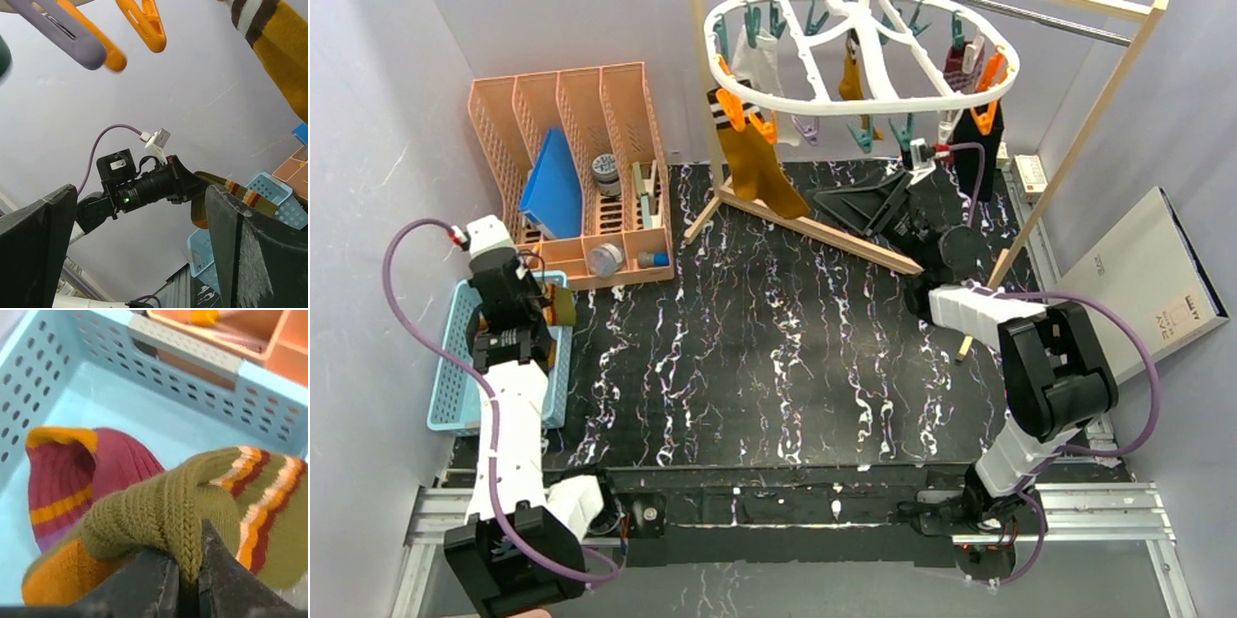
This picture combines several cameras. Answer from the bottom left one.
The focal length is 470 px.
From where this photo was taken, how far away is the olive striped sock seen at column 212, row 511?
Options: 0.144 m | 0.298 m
0.144 m
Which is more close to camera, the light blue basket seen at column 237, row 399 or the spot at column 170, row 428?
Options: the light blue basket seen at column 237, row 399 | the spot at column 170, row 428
the light blue basket seen at column 237, row 399
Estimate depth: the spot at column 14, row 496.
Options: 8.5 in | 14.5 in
14.5 in
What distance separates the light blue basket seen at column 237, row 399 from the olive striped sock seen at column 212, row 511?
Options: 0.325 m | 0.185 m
0.185 m
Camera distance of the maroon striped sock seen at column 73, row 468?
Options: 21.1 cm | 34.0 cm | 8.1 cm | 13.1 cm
34.0 cm
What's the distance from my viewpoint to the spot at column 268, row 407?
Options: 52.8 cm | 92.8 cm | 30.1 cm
30.1 cm
